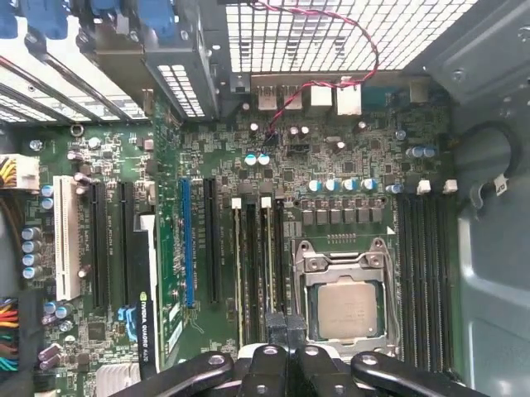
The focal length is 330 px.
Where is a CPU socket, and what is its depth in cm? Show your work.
Pixel: (341, 308)
Opposite edges: (294, 302), (395, 294)
Size in pixels = sqrt((395 - 294)**2 + (302 - 294)**2) = 101 px
Physical size ~ 7.5 cm
Distance = focal length * physical size / size in pixels = 330 * 7.5 / 101 = 24.5 cm
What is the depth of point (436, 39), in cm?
17.3
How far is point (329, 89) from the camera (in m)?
0.22
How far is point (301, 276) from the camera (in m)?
0.24
